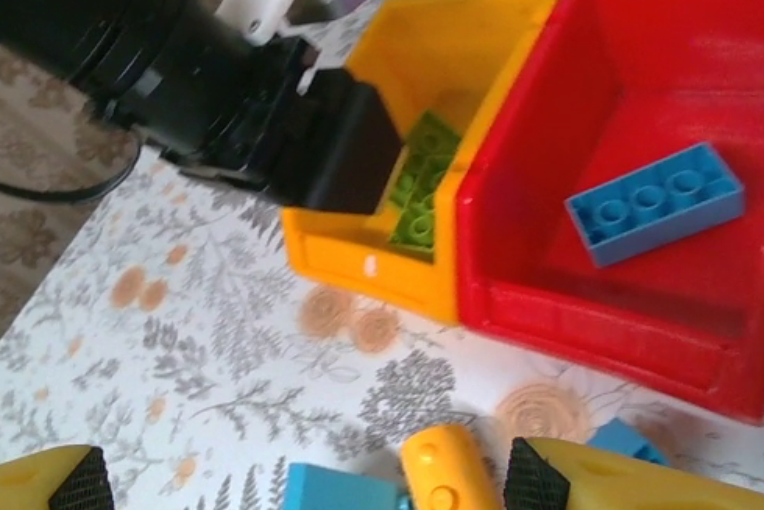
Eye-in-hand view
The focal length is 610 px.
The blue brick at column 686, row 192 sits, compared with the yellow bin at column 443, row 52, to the right in the photo.
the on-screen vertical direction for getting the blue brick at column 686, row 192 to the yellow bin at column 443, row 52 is up
